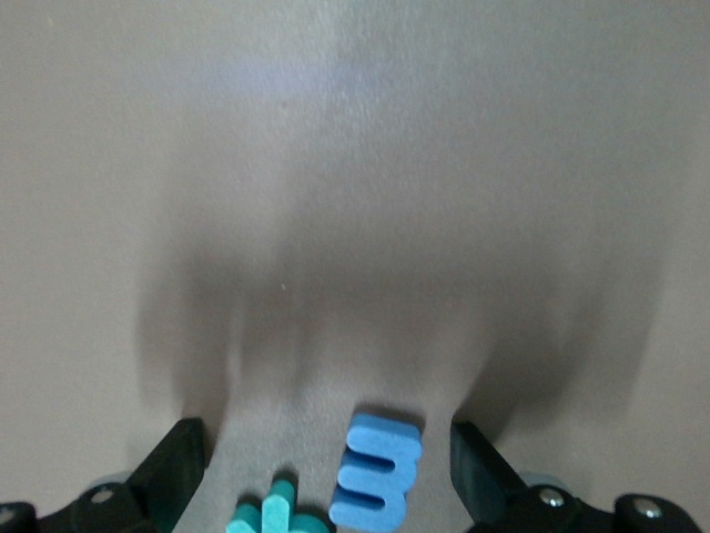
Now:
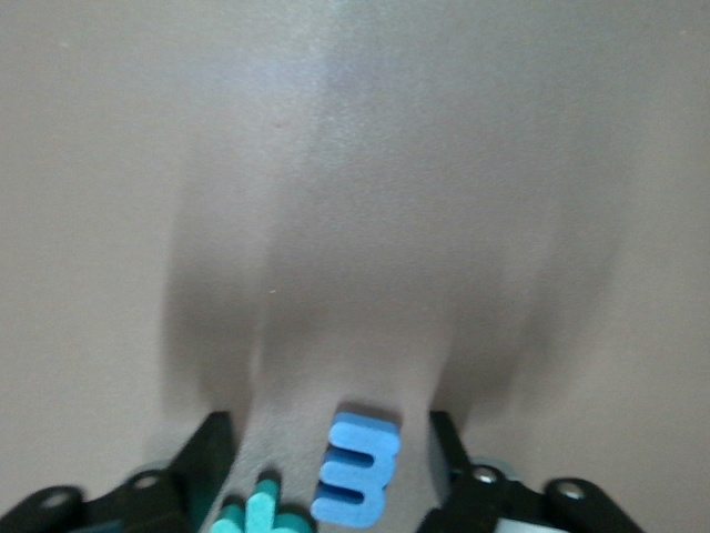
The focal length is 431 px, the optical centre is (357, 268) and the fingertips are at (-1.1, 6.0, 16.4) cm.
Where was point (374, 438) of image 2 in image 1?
[394, 442]
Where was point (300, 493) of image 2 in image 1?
[317, 495]
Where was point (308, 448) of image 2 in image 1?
[325, 450]
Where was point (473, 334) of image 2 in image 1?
[505, 332]
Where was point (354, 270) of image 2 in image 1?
[371, 262]
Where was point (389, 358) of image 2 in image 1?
[411, 357]
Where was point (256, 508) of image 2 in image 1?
[272, 510]
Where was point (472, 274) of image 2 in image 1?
[503, 266]
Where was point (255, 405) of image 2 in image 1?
[268, 406]
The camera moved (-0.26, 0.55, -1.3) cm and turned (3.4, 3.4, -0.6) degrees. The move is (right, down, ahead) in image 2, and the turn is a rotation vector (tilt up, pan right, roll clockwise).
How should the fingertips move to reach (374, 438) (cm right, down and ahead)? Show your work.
In image 1: (394, 442)
Lens distortion: small
With the camera's turn undone = (394, 442) rotated by (-3.4, -3.4, 0.6) degrees = (367, 472)
Shift in y = 472 - 438 = 34 px
Pixels from centre = 472 - 268 = 204 px
Depth = (focal length × move down - pixels from centre × move ahead) / shift = (431 × 0.55 - 204 × (-1.3)) / 34 = (237.05 - (-265.2)) / 34 = 502.25 / 34 = 14.8 cm
Right of the camera = (x - centre x) × depth / focal length = (374 - 357) × 14.8 / 431 = 0.6 cm
Down from the camera = (y - centre y) × depth / focal length = (438 - 268) × 14.8 / 431 = 5.8 cm
From the fingertips = (right, down, depth) - fingertips = (0.6, 5.8, 14.8) - (-1.1, 6.0, 16.4) = (1.7, -0.2, -1.6) cm
Between the fingers? yes
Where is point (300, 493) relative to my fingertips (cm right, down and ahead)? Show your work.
In image 1: (317, 495)
Lens distortion: small
With the camera's turn undone = (317, 495) rotated by (-3.4, -3.4, 0.6) degrees = (287, 530)
Shift in y = 530 - 493 = 37 px
Pixels from centre = 530 - 268 = 262 px
Depth = (focal length × move down - pixels from centre × move ahead) / shift = (431 × 0.55 - 262 × (-1.3)) / 37 = (237.05 - (-340.6)) / 37 = 577.65 / 37 = 15.6 cm
Right of the camera = (x - centre x) × depth / focal length = (300 - 357) × 15.6 / 431 = -2.1 cm
Down from the camera = (y - centre y) × depth / focal length = (493 - 268) × 15.6 / 431 = 8.1 cm
From the fingertips = (right, down, depth) - fingertips = (-2.1, 8.1, 15.6) - (-1.1, 6.0, 16.4) = (-1.0, 2.1, -0.8) cm
Between the fingers? no
